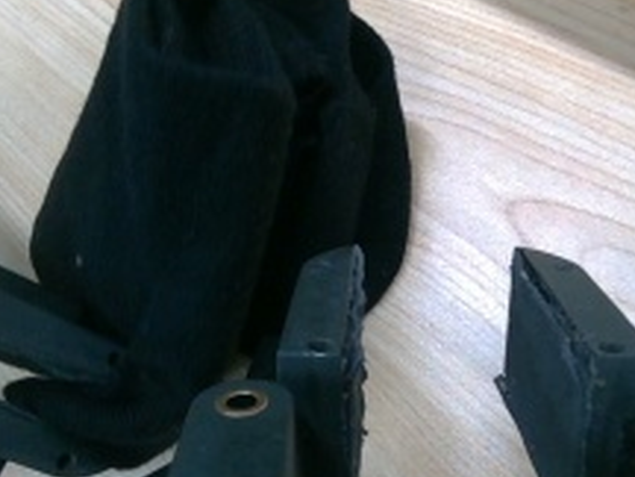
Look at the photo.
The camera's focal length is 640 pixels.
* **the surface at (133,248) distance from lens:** 12.5 centimetres
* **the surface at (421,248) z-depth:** 14.6 centimetres
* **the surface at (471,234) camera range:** 14.2 centimetres
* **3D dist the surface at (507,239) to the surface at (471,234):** 0.8 centimetres
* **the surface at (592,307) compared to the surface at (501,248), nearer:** the surface at (592,307)
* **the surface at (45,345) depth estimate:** 11.8 centimetres
